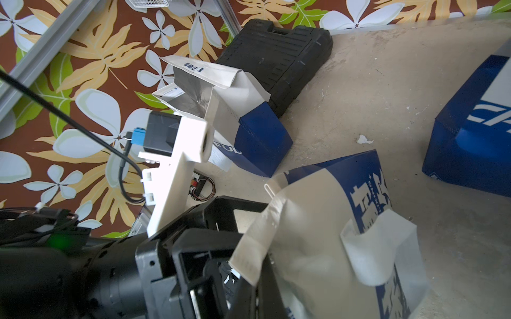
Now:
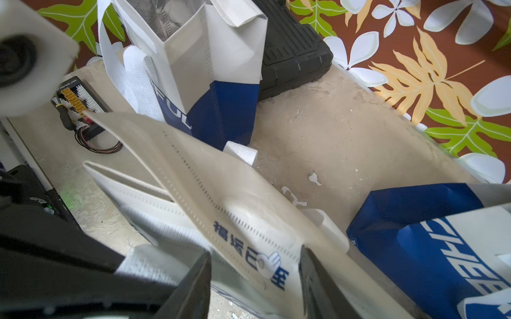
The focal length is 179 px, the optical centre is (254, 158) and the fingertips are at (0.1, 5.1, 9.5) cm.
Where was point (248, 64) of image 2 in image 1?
[250, 95]
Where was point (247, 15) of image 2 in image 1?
[231, 76]
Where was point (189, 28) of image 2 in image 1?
[211, 102]
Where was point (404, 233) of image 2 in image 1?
[463, 138]
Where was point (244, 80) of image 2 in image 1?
[255, 105]
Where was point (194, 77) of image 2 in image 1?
[228, 123]
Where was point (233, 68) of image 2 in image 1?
[244, 104]
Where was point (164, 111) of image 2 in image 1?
[224, 153]
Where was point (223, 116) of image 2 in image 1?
[258, 135]
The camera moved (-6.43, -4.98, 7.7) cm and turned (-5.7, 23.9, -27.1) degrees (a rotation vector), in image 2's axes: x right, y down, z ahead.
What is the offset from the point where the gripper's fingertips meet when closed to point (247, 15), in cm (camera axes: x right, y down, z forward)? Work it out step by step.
Same point in image 1: (231, 76)
Lens distortion: small, but non-square pixels can throw off triangulation
Depth ≈ 14.5 cm
Right of the camera ≈ -0.5 cm
Down from the camera ≈ -10.8 cm
Offset = (right, down, depth) − fingertips = (-0.5, -10.8, 14.5) − (0.1, 5.1, 9.5) = (-0.6, -15.9, 5.0) cm
Between the fingers? no
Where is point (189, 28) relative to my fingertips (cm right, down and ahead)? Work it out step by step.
Same point in image 1: (211, 102)
Lens distortion: small, but non-square pixels can throw off triangulation
Depth ≈ 15.0 cm
Right of the camera ≈ -5.4 cm
Down from the camera ≈ -10.2 cm
Offset = (right, down, depth) − fingertips = (-5.4, -10.2, 15.0) − (0.1, 5.1, 9.5) = (-5.5, -15.3, 5.5) cm
Between the fingers? no
